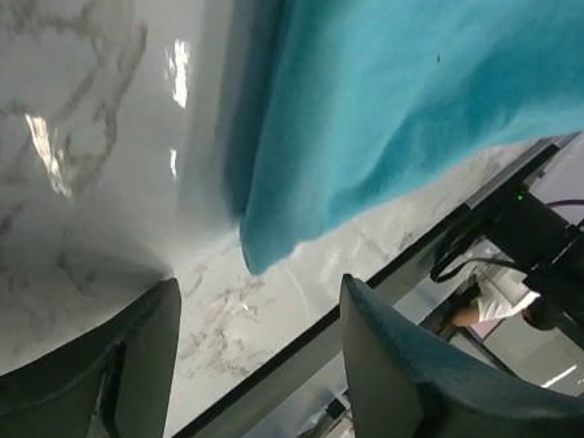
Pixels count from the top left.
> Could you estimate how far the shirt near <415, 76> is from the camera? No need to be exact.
0.13 meters
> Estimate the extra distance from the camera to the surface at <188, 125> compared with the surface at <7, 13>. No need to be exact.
0.04 meters
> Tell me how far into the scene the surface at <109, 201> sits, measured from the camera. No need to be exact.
0.11 meters
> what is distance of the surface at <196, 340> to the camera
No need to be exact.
0.20 meters
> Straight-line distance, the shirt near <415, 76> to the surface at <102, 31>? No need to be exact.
0.08 meters
